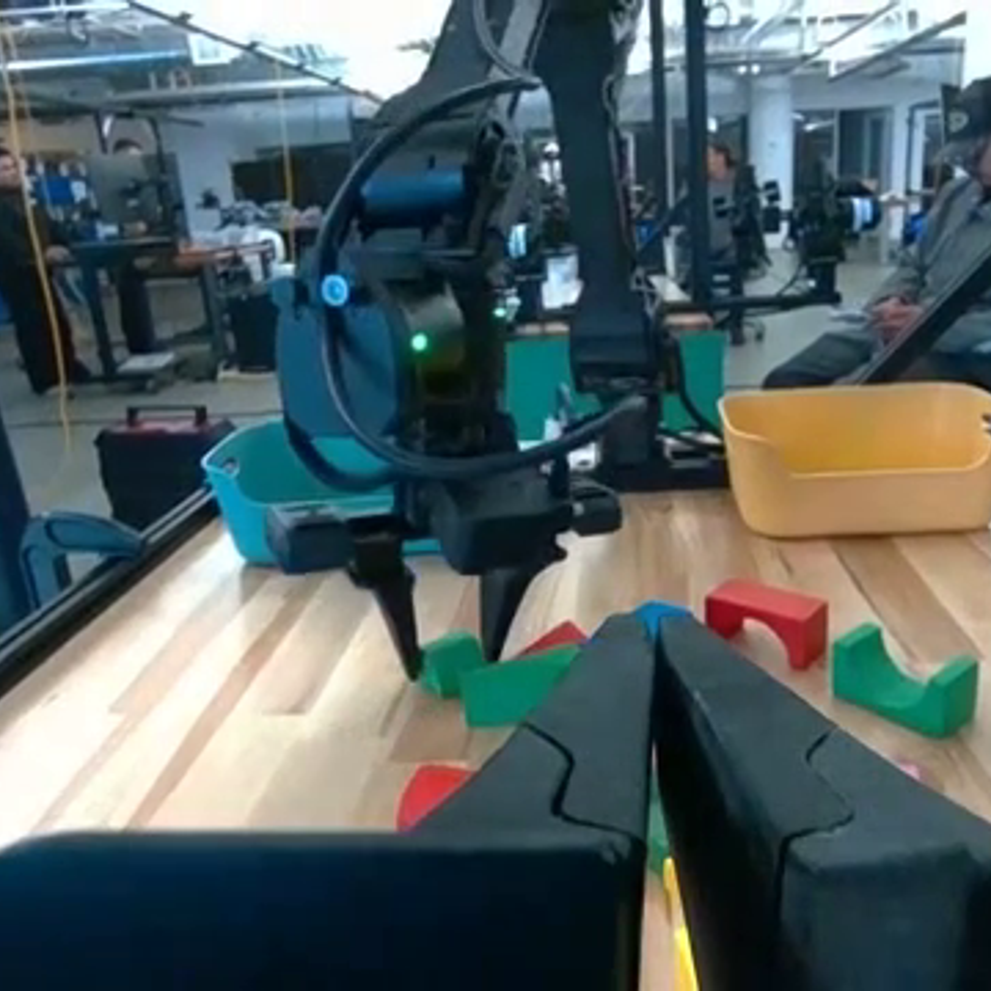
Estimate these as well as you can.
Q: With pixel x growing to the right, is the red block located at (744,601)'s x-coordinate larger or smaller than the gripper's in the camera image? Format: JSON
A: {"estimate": "larger"}
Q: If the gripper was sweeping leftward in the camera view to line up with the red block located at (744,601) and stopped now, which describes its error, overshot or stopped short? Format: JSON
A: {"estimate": "overshot"}
